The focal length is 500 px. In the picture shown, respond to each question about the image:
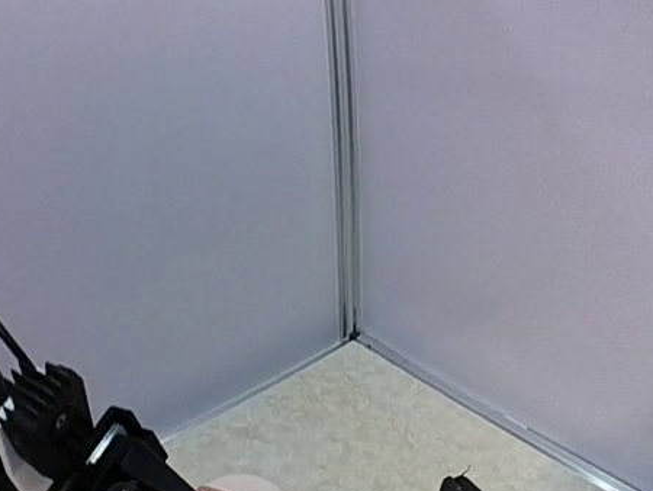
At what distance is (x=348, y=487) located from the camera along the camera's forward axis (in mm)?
635

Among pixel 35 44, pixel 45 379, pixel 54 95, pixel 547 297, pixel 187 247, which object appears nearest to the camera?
pixel 45 379

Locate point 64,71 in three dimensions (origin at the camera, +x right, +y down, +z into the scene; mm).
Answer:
(-312, -212, 513)

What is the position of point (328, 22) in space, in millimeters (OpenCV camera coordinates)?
(8, -361, 751)

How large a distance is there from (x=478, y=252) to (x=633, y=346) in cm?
26.5

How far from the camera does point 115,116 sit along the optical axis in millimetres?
576

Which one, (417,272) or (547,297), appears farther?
(417,272)

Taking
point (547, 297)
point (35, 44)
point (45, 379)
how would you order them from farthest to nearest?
point (547, 297) > point (35, 44) > point (45, 379)

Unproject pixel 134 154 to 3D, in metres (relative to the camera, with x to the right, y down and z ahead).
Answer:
(-0.251, -0.121, 0.609)

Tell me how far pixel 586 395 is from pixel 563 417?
0.204 ft

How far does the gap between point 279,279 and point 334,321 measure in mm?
190

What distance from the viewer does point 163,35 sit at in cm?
58.3

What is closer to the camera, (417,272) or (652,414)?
(652,414)

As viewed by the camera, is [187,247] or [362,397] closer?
[187,247]

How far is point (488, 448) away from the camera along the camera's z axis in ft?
2.24

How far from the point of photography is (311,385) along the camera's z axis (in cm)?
83.9

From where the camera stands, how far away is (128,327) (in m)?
0.68

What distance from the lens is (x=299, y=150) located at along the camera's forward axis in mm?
795

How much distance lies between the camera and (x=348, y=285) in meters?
0.95

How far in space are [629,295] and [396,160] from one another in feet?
1.33

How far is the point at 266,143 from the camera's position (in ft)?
2.45

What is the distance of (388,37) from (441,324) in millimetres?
469

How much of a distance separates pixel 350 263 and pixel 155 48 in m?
0.53
